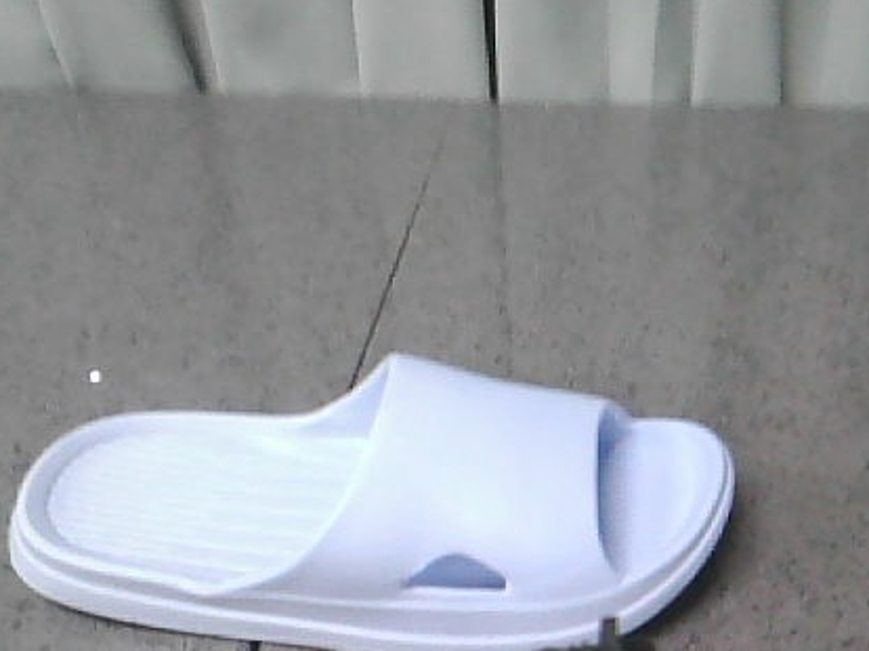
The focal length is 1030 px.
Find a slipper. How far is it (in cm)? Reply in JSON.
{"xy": [448, 513], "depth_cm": 31.3}
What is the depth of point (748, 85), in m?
0.675
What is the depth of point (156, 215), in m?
0.563
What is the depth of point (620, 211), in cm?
56.7
